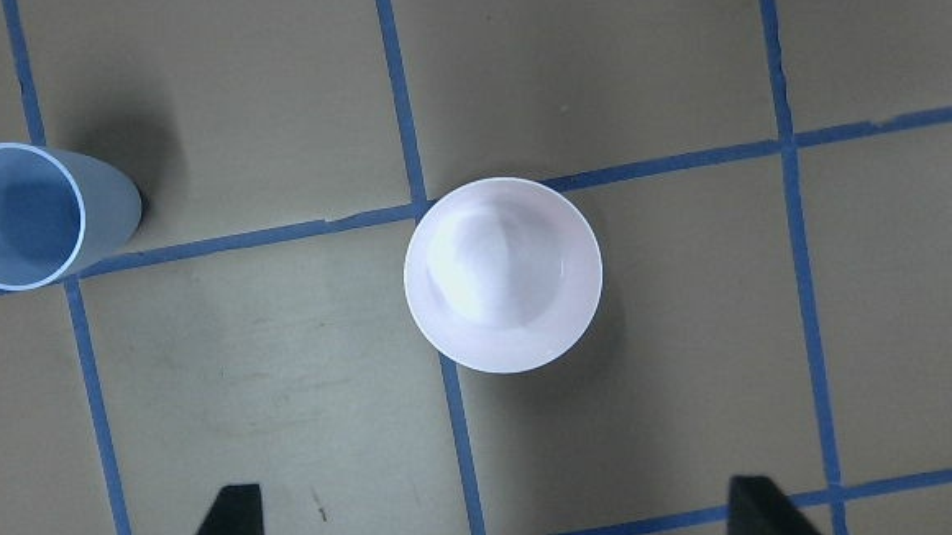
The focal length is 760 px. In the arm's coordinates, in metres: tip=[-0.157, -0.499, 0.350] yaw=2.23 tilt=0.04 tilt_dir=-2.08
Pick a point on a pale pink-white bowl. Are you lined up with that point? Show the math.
Pale pink-white bowl: at (504, 271)
Spot straight below the gripper: (462, 270)
Error right in the image ≈ 0.028 m
Error up in the image ≈ -0.001 m
Image right, in the arm's axes = (cos(yaw), sin(yaw)) = (cos(2.23), sin(2.23)) = (-0.612, 0.790)
Image up, in the arm's axes = (-sin(yaw), cos(yaw)) = (-0.790, -0.612)
Move = error right × image right + error up × image up = 0.028 × (-0.612, 0.790) + (-0.001) × (-0.790, -0.612) = (-0.016, 0.023) m
Target = tip + move = (-0.157, -0.499) + (-0.016, 0.023) = (-0.173, -0.476) m
Distance to move = √((-0.016)² + 0.023²) = 0.028 m
Lined up (within 0.02 m)? 0.028 ≥ 0.02, so no
